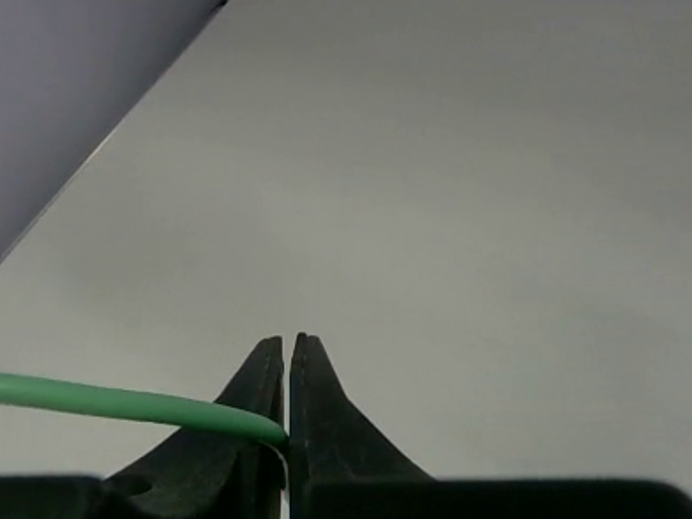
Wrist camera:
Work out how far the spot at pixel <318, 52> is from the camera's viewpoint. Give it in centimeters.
The spot at pixel <318, 52> appears at a camera distance of 56.6 centimeters.
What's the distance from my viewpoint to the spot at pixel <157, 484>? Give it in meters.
The depth of the spot at pixel <157, 484> is 0.073 meters.
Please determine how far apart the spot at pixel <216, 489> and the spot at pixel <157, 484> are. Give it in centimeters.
Measured point to point, the spot at pixel <216, 489> and the spot at pixel <157, 484> are 0.8 centimeters apart.
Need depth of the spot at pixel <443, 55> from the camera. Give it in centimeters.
The spot at pixel <443, 55> appears at a camera distance of 49.1 centimeters.
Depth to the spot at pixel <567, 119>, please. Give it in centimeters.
In camera coordinates, the spot at pixel <567, 119> has a depth of 40.6 centimeters.
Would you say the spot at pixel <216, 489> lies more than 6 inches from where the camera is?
nope
